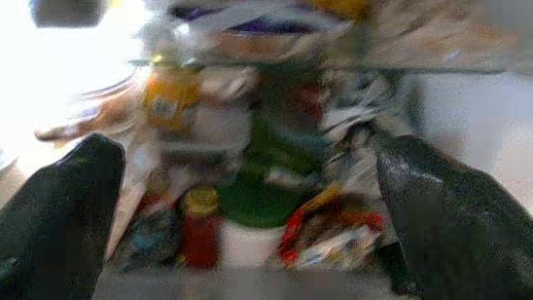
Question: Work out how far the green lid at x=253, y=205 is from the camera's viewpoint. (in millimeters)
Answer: Around 444 millimeters.

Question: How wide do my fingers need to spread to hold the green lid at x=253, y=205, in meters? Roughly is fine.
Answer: The green lid at x=253, y=205: about 0.05 meters.

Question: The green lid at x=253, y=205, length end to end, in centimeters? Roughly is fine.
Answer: It's about 9 centimeters long.

